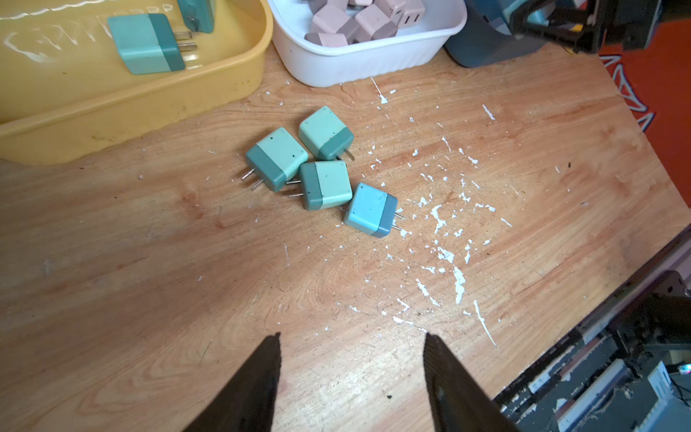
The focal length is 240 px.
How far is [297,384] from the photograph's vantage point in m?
0.210

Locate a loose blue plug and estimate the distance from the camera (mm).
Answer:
[370,213], 241 mm

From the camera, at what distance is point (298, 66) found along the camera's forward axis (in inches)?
10.01

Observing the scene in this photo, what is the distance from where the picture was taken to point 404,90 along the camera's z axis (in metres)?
0.328

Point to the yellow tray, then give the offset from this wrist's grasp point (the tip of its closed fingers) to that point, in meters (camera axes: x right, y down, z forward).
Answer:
(149, 108), offset (-0.159, -0.125, 0.097)

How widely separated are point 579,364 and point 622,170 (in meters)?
0.339

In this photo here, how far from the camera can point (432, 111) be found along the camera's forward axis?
333mm

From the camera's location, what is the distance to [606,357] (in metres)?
0.321

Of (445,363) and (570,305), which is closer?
(445,363)

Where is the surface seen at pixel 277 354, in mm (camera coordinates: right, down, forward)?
(-27, 52, 92)

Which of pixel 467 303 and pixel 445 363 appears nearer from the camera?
pixel 445 363

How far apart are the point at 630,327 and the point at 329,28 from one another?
0.544 meters

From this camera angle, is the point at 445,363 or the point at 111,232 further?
the point at 111,232

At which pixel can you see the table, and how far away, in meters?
(149, 280), 0.198 meters

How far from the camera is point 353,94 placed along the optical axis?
30.2 cm

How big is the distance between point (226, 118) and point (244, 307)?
0.176 metres

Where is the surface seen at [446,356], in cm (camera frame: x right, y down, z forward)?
(3.2, 4.5, 7.9)

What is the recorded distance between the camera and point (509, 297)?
0.968 ft

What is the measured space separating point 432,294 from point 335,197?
0.148 m

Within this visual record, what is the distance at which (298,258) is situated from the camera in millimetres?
236
